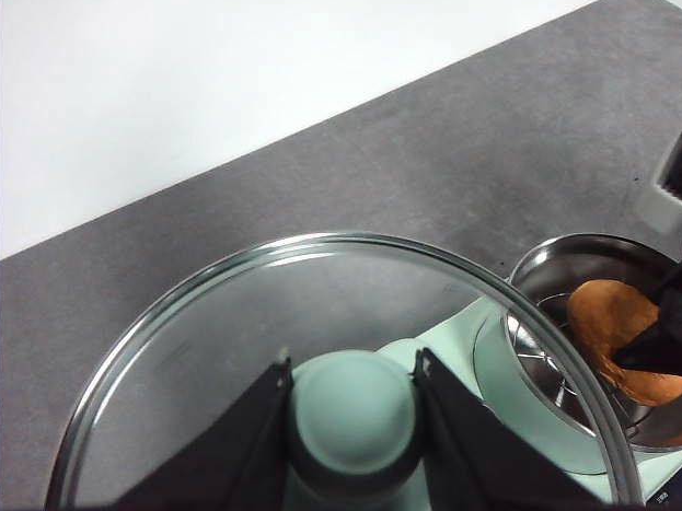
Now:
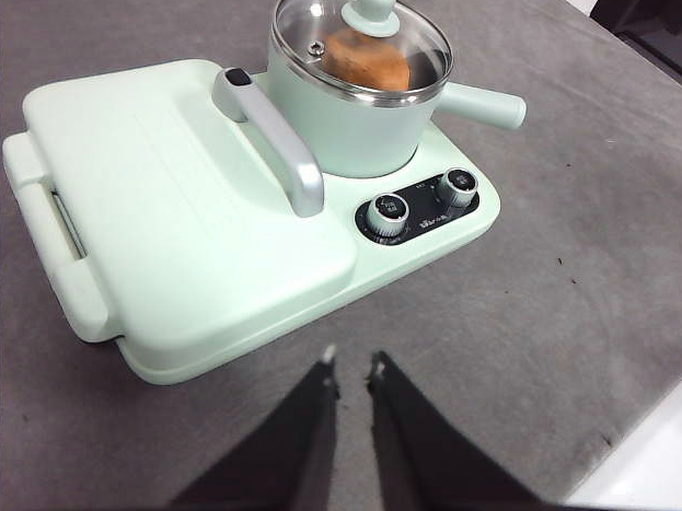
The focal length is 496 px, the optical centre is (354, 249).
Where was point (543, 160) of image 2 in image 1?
out of view
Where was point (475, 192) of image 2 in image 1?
out of view
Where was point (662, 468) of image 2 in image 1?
out of view
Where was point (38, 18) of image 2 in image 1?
[197, 237]
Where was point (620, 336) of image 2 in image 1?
out of view
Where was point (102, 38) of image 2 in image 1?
hidden
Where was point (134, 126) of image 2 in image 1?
hidden
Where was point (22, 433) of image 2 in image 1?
out of view
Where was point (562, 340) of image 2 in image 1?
out of view
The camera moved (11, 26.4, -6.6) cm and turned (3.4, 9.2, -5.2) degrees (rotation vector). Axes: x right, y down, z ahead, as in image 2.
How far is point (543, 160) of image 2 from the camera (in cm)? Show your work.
Match in image 1: out of view, so can't triangulate
Estimated depth ≈ 62.3 cm
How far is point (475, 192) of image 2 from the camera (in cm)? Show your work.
Match in image 1: out of view, so can't triangulate
Estimated depth ≈ 46.1 cm
